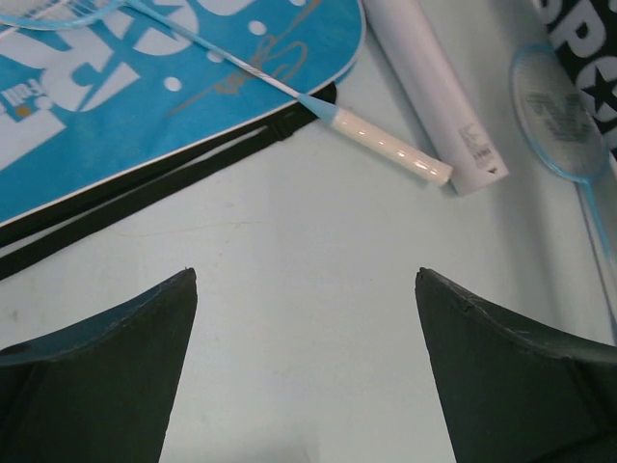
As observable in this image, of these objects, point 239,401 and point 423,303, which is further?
point 239,401

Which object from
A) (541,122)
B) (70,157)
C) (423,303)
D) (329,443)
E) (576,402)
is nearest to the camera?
(576,402)

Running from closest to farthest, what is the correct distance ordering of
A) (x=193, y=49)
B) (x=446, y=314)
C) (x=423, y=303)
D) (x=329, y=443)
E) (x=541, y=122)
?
(x=446, y=314)
(x=423, y=303)
(x=329, y=443)
(x=193, y=49)
(x=541, y=122)

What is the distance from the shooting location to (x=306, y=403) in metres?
0.38

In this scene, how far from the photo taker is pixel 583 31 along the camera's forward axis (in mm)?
585

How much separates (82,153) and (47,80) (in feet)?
0.26

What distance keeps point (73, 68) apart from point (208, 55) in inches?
5.29

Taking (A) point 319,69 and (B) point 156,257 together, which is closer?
(B) point 156,257

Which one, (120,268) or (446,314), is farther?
(120,268)

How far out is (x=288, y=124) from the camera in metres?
0.44

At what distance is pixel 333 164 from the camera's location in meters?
0.45

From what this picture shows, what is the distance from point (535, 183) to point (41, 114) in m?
0.62

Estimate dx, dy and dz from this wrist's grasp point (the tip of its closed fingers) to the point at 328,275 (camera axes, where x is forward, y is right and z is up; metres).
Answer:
(0.269, 0.020, -0.028)

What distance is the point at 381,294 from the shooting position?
17.14 inches

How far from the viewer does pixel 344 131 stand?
0.44 meters

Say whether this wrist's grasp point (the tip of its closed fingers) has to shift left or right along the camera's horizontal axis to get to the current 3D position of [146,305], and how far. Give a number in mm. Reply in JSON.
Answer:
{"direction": "left", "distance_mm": 45}

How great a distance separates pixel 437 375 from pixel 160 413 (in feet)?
0.29

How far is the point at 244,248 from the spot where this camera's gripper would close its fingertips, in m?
0.25

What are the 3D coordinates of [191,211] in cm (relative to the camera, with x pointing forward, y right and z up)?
(38.4, -12.3, 2.3)

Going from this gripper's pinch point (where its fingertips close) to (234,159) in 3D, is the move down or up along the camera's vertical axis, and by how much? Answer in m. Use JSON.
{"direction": "up", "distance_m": 0.099}

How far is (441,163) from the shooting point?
458 millimetres

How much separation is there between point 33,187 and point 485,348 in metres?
0.38

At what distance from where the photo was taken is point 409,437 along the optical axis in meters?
0.41

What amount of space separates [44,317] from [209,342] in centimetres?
14.2

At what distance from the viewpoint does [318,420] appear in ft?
1.25

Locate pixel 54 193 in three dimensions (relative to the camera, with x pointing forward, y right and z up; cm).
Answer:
(33.4, -23.0, 3.7)

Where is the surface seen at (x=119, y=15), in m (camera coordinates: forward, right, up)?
(0.392, -0.203, 0.230)
